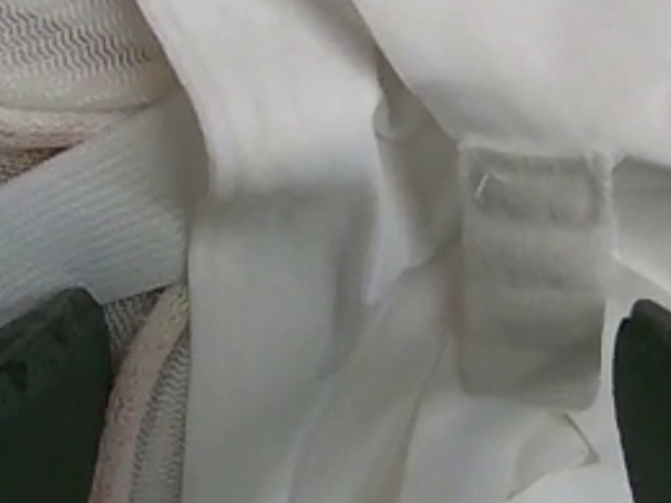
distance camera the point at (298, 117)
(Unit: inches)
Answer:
roughly 5 inches
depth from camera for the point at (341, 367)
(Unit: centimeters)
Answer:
roughly 14 centimeters
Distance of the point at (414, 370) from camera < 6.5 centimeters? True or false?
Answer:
false
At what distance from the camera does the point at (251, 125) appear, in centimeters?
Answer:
roughly 12 centimeters
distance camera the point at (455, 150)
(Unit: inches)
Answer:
roughly 5 inches
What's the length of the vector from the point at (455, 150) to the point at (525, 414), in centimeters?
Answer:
roughly 4 centimeters
